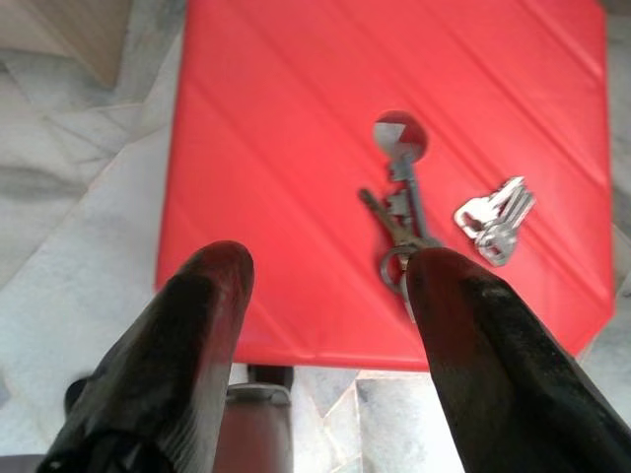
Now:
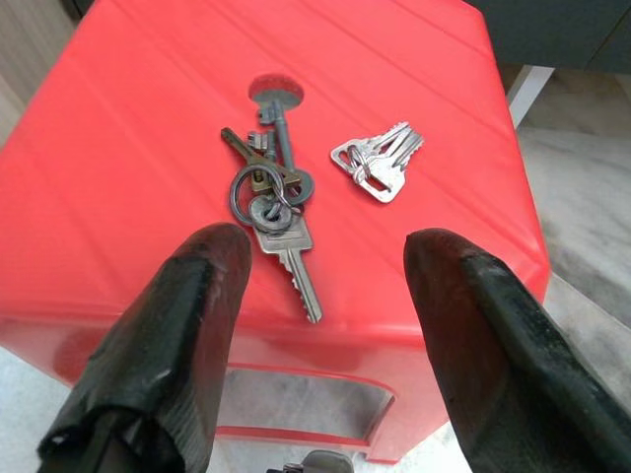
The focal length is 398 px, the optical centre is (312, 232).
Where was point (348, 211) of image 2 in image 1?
hidden
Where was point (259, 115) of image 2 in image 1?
[392, 171]
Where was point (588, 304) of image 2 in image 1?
hidden
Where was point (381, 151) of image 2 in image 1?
[498, 212]
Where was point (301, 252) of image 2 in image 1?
hidden
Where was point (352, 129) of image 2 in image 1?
[473, 185]
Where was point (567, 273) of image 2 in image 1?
hidden
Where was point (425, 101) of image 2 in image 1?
[537, 149]
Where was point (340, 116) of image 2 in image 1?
[462, 170]
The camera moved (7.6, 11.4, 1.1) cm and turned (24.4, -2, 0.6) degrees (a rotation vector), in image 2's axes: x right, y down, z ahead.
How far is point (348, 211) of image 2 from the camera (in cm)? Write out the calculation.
In image 1: hidden, so can't triangulate
Depth ≈ 16.9 cm
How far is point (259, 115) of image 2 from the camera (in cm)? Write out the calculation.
In image 1: (392, 171)
Lens distortion: small
Without the rotation = (392, 171) rotated by (-24.4, 2, -0.6) degrees = (409, 343)
Parallax in y = 343 − 115 = 228 px
Pixels from centre = 343 − 232 = 111 px
Depth = (focal length × move down − pixels from centre × move ahead) ÷ parallax = (398 × 11.4 − 111 × 1.1) ÷ 228 = (4537.2 − 122.1) ÷ 228 = 4415.1 ÷ 228 = 19.4 cm
